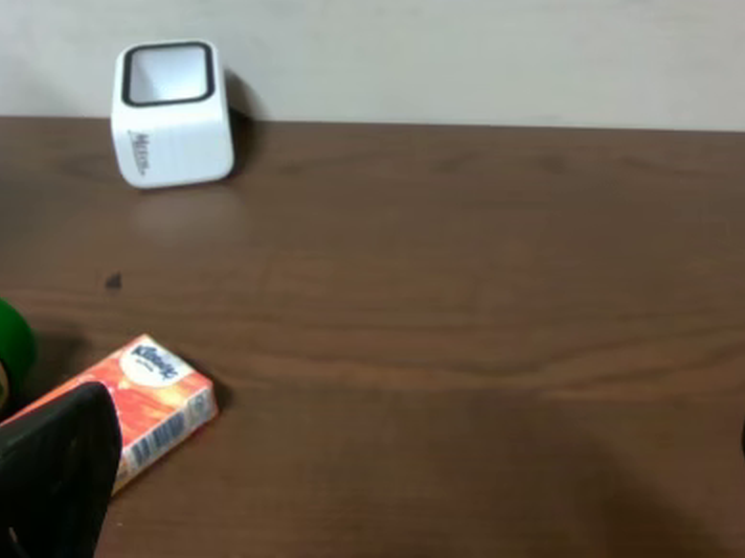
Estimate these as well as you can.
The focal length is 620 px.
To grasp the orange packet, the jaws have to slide left.
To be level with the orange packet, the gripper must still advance 6 inches.
